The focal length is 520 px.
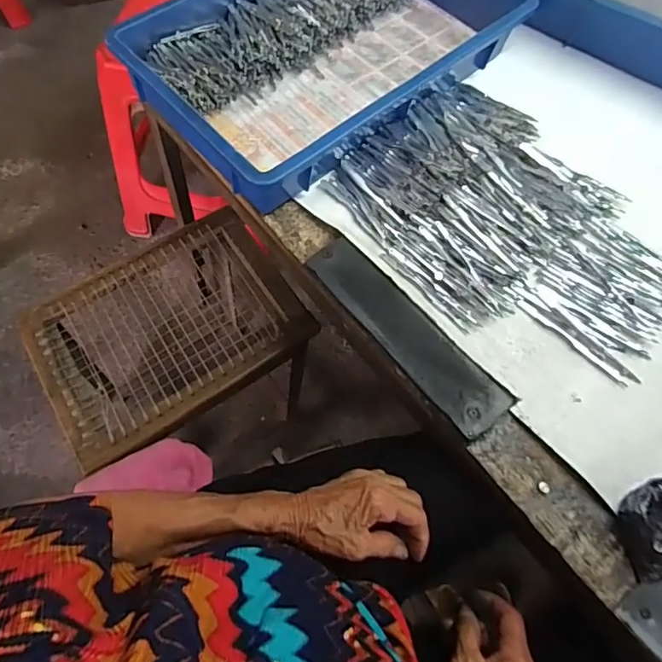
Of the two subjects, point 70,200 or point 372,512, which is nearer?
point 372,512

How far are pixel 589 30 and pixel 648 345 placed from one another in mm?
412

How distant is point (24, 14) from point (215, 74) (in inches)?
64.83

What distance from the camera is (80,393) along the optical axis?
24.94 inches

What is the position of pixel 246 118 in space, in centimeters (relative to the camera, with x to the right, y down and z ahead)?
(-10.0, -25.5, 58.5)

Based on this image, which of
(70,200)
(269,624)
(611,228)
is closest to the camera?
(269,624)

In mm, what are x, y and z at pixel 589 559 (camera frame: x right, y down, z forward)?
(189, 166, 447)

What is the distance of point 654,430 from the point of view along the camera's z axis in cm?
48.7

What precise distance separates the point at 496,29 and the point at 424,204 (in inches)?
9.87

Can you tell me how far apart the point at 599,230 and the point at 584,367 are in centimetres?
15.8

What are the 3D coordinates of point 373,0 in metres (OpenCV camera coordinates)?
(0.055, -0.440, 0.654)

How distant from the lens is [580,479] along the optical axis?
465 millimetres

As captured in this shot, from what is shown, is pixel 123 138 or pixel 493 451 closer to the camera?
pixel 493 451

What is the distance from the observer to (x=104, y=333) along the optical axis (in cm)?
66.6

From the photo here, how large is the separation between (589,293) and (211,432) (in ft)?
2.699

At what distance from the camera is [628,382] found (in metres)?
0.505

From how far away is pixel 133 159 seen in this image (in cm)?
103.7

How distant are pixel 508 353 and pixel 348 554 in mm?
225

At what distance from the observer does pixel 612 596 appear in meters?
0.438

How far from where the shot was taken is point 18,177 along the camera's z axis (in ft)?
4.395

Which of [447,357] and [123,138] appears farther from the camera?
[123,138]

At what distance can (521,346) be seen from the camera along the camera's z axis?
512 mm

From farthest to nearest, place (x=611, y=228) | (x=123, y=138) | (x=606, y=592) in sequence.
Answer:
(x=123, y=138) > (x=611, y=228) > (x=606, y=592)
